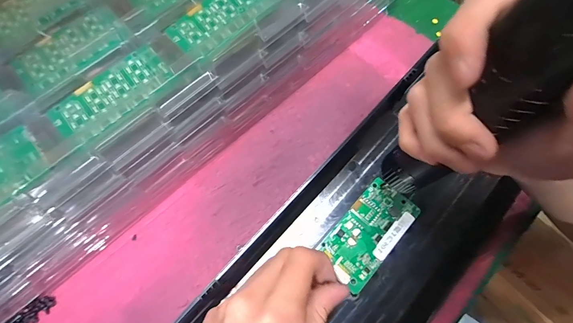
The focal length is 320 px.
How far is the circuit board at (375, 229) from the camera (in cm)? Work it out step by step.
Edge pixels: (403, 195), (337, 279)
Real span ~ 9.2 cm
Span in the image = sqrt((403 - 337)**2 + (279 - 195)**2) = 107 px
Distance = focal length * real span / span in the image = 320 * 9.2 / 107 = 27.5 cm
